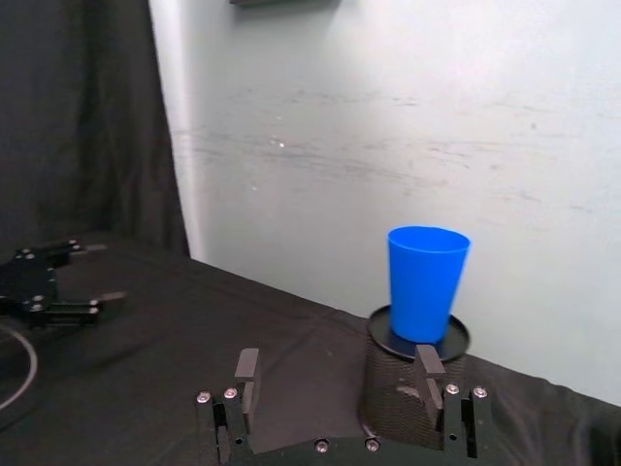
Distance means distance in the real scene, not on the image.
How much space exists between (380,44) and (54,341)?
0.686 metres

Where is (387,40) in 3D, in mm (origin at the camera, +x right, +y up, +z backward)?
(141, 349, -686)

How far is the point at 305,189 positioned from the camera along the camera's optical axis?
875mm

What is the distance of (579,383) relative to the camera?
66.9 centimetres

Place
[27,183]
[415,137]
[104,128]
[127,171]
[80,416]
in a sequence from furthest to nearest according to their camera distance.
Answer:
[127,171]
[104,128]
[27,183]
[415,137]
[80,416]

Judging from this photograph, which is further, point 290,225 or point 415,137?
point 290,225

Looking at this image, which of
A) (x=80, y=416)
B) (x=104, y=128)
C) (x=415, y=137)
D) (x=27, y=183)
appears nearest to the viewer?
(x=80, y=416)

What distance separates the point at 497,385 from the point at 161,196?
2.855 ft

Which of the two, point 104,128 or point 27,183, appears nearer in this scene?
point 27,183

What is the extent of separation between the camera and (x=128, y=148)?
35.95 inches

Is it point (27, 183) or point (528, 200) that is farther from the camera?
point (27, 183)

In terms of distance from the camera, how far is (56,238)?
0.815m

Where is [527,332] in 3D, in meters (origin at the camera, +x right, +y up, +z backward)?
(0.397, -0.181, -0.693)

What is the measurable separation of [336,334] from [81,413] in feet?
0.904

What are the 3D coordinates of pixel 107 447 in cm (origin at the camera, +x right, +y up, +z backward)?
(-16.7, -17.6, -31.2)

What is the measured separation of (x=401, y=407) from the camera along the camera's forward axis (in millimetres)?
298

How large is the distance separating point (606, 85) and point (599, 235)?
0.222 m

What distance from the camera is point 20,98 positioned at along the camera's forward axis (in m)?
0.718

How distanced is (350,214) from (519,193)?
32.5 cm

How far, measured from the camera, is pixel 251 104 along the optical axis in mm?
890

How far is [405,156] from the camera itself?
72.7 cm

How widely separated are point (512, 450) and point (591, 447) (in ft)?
0.224

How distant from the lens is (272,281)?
1017 millimetres
